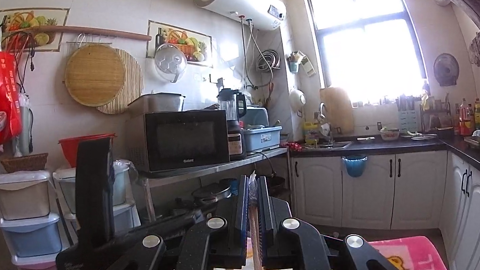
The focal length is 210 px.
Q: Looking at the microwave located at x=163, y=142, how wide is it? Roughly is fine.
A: approx. 10 in
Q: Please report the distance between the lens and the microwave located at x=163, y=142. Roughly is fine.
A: approx. 33 in
